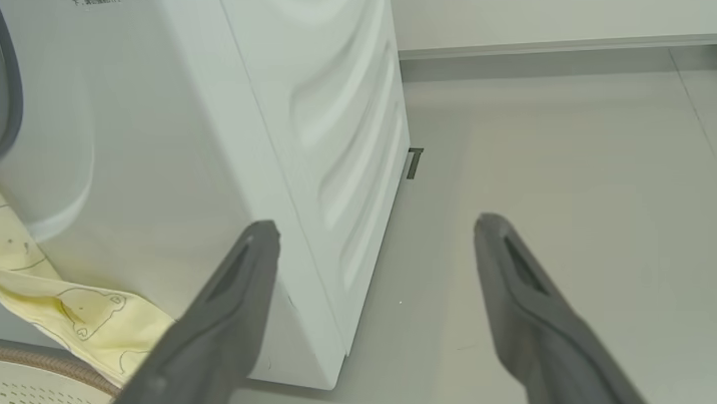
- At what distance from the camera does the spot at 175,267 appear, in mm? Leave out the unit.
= 416
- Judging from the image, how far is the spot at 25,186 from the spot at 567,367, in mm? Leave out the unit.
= 468
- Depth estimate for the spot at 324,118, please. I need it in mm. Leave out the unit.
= 454
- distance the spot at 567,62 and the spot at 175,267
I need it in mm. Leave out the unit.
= 864
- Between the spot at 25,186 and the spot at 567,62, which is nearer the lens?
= spot at 25,186
